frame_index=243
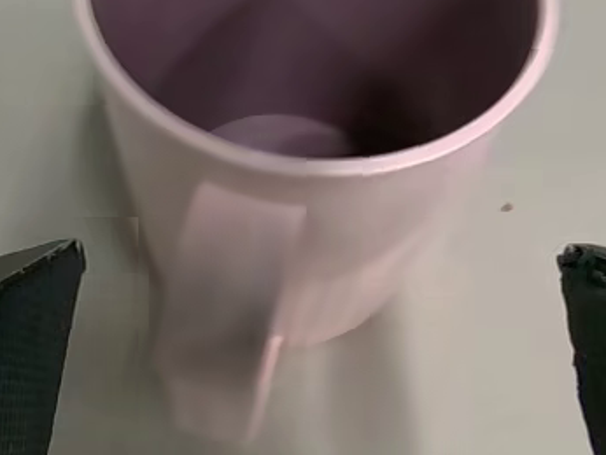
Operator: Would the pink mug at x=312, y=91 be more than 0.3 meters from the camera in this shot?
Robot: No.
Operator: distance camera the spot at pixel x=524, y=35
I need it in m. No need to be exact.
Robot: 0.13 meters.
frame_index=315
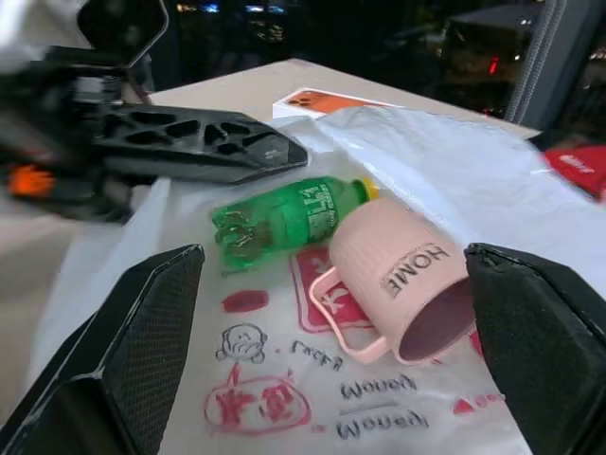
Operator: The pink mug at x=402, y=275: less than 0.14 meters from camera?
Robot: No.
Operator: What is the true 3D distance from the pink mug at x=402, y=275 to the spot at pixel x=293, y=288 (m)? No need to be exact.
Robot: 0.09 meters.
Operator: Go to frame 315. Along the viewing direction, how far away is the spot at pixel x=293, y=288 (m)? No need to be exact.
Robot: 0.25 meters.
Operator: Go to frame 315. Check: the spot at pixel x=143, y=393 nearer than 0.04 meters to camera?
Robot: No.
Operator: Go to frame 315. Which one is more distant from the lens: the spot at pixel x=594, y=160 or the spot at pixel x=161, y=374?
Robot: The spot at pixel x=594, y=160.
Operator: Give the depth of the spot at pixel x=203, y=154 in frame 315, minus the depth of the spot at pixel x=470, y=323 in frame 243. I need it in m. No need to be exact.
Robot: -0.04 meters.
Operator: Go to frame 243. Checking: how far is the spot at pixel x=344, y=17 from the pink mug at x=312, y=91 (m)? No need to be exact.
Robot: 0.03 meters.
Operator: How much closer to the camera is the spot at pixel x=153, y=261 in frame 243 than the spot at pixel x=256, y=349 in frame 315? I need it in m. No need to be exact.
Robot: 0.05 meters.
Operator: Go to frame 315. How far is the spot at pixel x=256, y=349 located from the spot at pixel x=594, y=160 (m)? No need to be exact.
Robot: 0.45 meters.
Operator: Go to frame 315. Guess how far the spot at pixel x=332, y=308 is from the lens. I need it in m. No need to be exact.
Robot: 0.24 meters.
